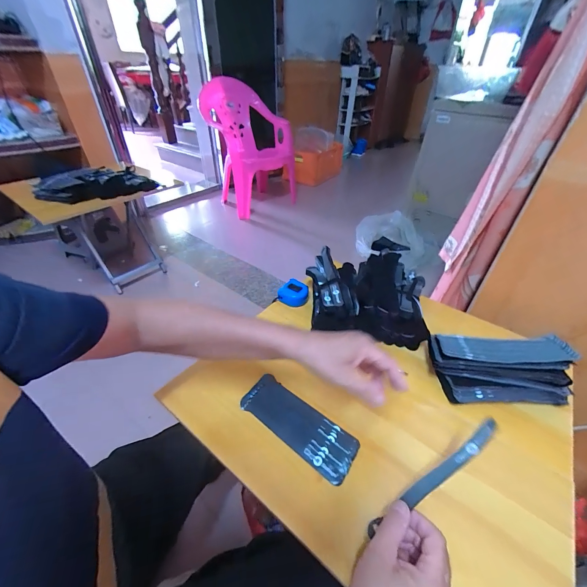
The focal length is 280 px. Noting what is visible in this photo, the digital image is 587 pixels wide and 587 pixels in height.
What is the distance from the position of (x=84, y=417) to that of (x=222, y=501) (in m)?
0.427

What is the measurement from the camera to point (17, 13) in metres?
1.452

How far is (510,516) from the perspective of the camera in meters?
0.383

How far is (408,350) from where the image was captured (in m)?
0.600

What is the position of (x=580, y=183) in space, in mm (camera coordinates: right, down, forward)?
(536, -206, 531)

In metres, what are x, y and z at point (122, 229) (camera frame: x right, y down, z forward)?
(-1.026, -0.386, 1.708)

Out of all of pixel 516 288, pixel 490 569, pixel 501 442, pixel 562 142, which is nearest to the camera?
pixel 490 569

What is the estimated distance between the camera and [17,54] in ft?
4.857

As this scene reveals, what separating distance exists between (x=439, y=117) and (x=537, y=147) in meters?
1.262

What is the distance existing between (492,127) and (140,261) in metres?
2.112

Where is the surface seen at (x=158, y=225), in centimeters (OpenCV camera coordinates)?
(-97.8, -49.1, 206.3)

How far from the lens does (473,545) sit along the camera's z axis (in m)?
0.358

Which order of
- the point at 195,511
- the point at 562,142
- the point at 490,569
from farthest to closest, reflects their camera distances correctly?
the point at 195,511 > the point at 562,142 > the point at 490,569

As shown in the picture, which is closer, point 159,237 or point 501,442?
point 501,442

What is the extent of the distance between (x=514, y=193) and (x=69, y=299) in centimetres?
90.2

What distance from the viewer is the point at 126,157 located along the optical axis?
2.068 meters

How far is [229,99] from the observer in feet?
6.953

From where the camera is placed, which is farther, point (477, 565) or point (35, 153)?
point (35, 153)

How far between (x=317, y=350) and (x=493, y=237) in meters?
0.704

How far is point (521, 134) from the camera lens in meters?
0.642

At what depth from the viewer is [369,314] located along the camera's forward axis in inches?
23.23

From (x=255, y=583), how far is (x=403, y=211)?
6.870 ft

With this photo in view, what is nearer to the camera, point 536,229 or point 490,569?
point 490,569
